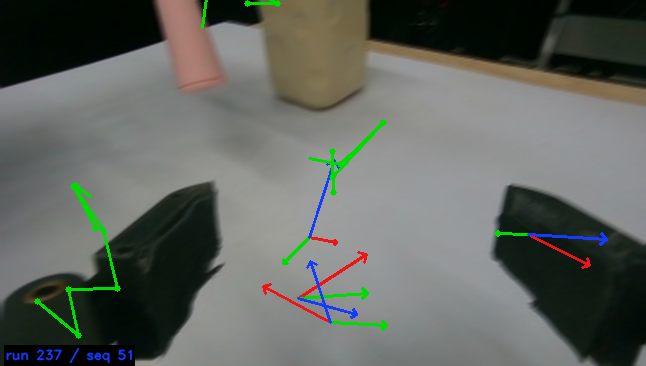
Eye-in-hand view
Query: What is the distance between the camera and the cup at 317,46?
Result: I'd say 0.283 metres.
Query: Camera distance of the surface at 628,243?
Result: Roughly 0.063 metres from the viewpoint.
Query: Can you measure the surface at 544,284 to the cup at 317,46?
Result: I get 0.256 metres.
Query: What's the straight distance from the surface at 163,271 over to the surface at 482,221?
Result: Somewhere around 0.191 metres.
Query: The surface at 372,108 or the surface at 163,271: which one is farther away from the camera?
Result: The surface at 372,108 is the more distant one.
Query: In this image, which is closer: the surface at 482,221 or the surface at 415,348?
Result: Closer: the surface at 415,348
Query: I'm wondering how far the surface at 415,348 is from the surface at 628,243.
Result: My estimate is 0.110 metres.
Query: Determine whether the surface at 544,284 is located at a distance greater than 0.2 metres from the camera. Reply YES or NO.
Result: NO
